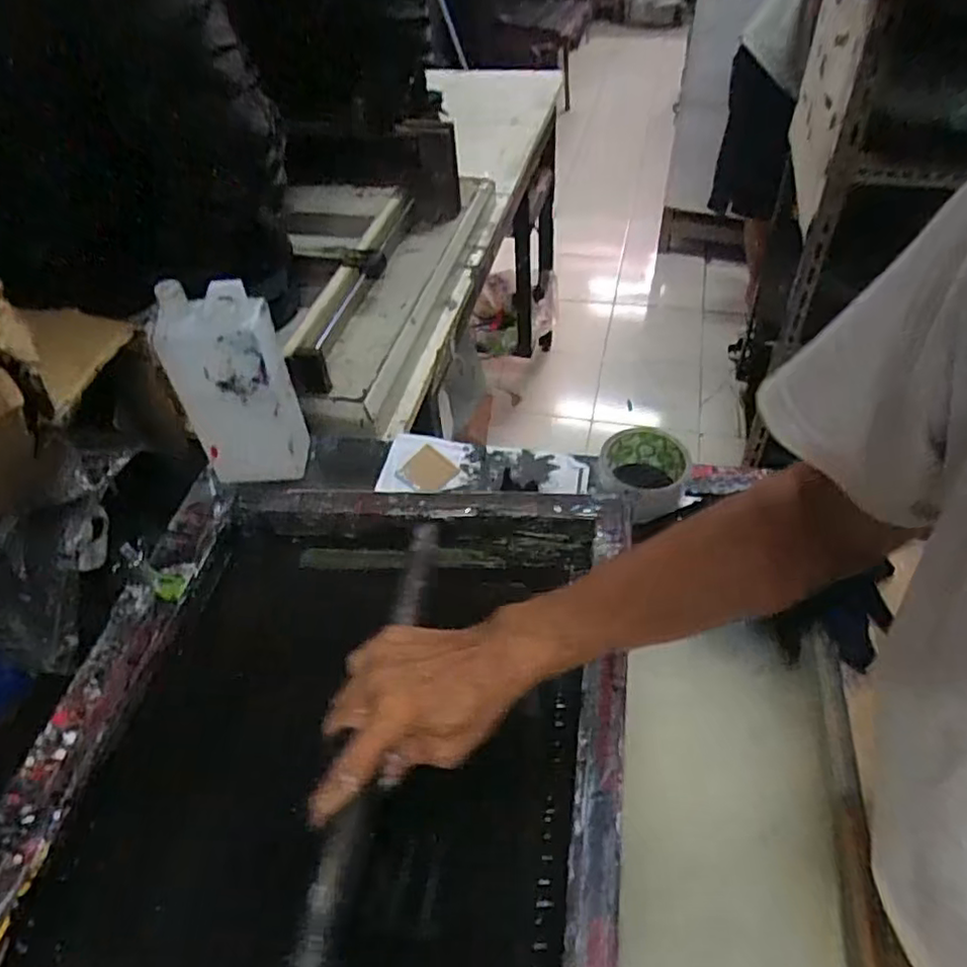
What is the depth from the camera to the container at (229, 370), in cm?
66.0
